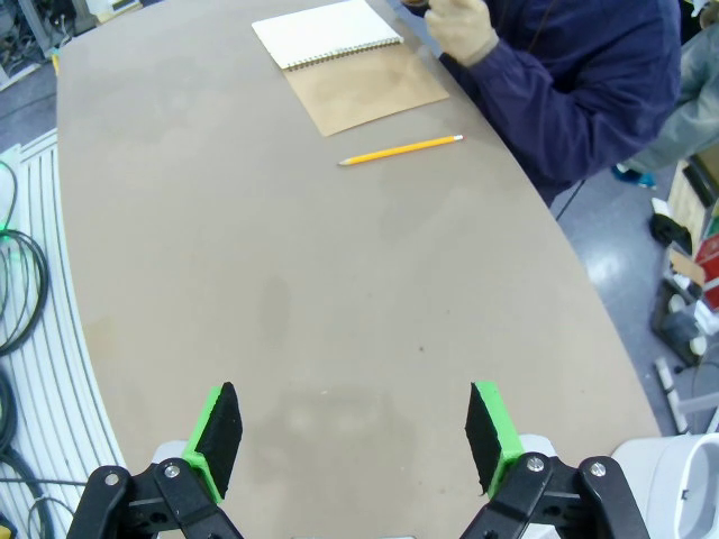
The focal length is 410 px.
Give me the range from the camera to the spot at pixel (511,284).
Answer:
~18.2 inches
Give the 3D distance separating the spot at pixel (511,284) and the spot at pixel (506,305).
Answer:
~1.1 inches
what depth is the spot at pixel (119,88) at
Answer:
~19.7 inches
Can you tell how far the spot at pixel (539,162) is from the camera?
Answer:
~20.5 inches
